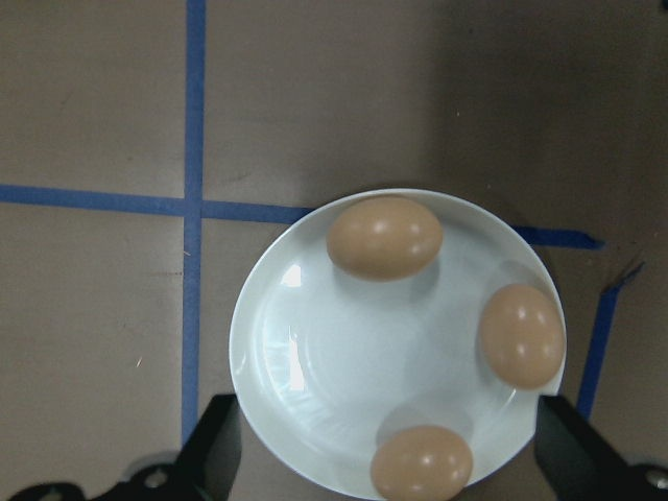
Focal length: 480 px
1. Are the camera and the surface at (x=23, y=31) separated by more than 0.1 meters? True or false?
true
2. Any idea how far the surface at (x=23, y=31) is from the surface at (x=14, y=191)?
about 0.084 meters
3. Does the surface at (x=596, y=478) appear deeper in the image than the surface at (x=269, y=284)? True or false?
false
